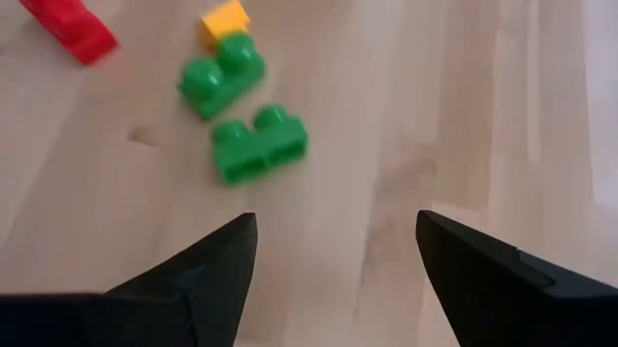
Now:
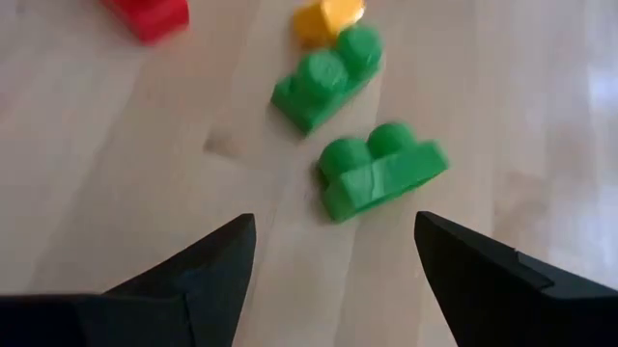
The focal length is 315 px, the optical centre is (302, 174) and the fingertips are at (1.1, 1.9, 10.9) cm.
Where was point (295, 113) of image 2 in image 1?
[195, 105]
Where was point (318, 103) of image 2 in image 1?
[205, 97]
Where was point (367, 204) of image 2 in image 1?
[248, 172]
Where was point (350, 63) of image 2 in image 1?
[228, 62]
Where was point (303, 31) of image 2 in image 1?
[205, 40]
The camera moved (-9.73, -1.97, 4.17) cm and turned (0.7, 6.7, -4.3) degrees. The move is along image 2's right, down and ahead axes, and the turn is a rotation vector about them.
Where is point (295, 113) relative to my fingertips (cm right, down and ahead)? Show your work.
In image 1: (195, 105)
Lens distortion: small
Without the rotation = (195, 105) rotated by (-0.7, -6.7, 4.3) degrees = (158, 96)
Parallax in x = 158 - 295 = -137 px
Pixels from centre = 158 - 302 = -144 px
Depth = (focal length · move right - pixels from centre · move ahead) / parallax = (315 · (-9.73) - (-144) · 4.17) / (-137) = (-3064.95 - (-600.48)) / (-137) = -2464.47 / (-137) = 18.0 cm
Right of the camera = (x - centre x) · depth / focal length = (295 - 302) · 18.0 / 315 = -0.4 cm
Down from the camera = (y - centre y) · depth / focal length = (113 - 174) · 18.0 / 315 = -3.5 cm
Offset = (right, down, depth) - fingertips = (-0.4, -3.5, 18.0) - (1.1, 1.9, 10.9) = (-1.5, -5.4, 7.1) cm
Between the fingers? no
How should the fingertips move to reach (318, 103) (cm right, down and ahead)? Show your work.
In image 1: (205, 97)
Lens distortion: small
Without the rotation = (205, 97) rotated by (-0.7, -6.7, 4.3) degrees = (170, 89)
Parallax in x = 170 - 318 = -148 px
Pixels from centre = 170 - 302 = -132 px
Depth = (focal length · move right - pixels from centre · move ahead) / parallax = (315 · (-9.73) - (-132) · 4.17) / (-148) = (-3064.95 - (-550.44)) / (-148) = -2514.51 / (-148) = 17.0 cm
Right of the camera = (x - centre x) · depth / focal length = (318 - 302) · 17.0 / 315 = 0.9 cm
Down from the camera = (y - centre y) · depth / focal length = (103 - 174) · 17.0 / 315 = -3.8 cm
Offset = (right, down, depth) - fingertips = (0.9, -3.8, 17.0) - (1.1, 1.9, 10.9) = (-0.2, -5.7, 6.1) cm
Between the fingers? no
